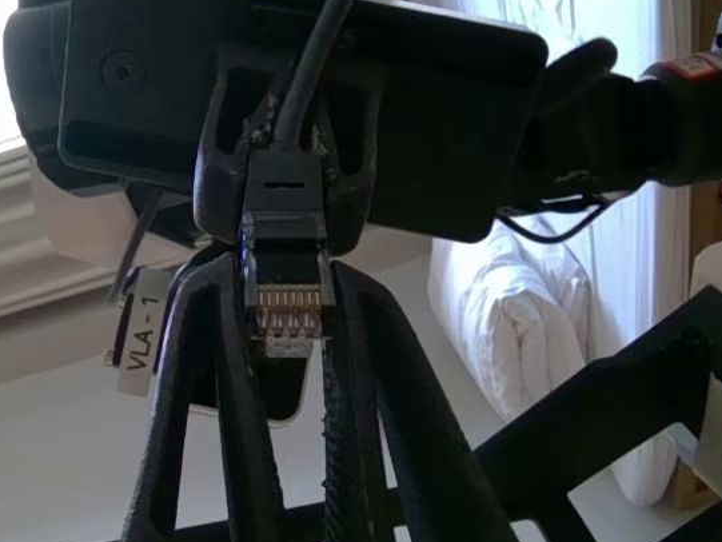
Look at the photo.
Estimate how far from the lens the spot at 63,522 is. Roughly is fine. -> Depth: 225 cm.
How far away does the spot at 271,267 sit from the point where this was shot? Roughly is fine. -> 12 cm or so.
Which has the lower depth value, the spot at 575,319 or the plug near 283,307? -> The plug near 283,307 is closer.
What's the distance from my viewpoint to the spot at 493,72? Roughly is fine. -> Approximately 21 cm.
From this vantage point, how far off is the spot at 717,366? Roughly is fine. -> The spot at 717,366 sits about 31 cm away.
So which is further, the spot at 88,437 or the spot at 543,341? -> My answer is the spot at 88,437.
